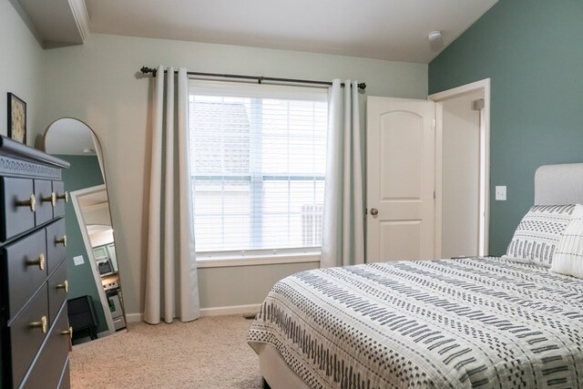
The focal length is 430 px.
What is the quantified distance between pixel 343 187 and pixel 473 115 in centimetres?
169

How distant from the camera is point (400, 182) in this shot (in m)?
4.03

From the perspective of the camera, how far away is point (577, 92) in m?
2.79

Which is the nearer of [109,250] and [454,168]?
[109,250]

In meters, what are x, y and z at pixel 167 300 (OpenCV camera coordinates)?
(-1.00, 0.85, 3.43)

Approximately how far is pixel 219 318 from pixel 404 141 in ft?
7.60

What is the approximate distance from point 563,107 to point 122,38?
10.9 feet

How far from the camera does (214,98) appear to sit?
3.65 meters

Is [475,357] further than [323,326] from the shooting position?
No

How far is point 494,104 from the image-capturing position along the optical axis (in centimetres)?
344

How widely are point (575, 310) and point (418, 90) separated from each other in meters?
3.09

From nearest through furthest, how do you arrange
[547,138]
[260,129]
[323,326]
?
[323,326] → [547,138] → [260,129]

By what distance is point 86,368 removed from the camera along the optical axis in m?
2.63

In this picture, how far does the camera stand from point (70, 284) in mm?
3045

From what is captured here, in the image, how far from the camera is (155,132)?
337 cm

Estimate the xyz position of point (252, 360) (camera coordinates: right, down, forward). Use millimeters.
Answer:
(-248, 1062, 2730)

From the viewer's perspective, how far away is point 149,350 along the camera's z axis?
2912mm

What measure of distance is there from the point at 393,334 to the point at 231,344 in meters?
1.92

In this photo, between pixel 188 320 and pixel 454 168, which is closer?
pixel 188 320

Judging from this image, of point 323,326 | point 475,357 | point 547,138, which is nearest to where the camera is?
point 475,357

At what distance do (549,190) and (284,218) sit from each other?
2.07m

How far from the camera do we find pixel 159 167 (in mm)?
3387

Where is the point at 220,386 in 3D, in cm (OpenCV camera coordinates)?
(-39, 107, 237)
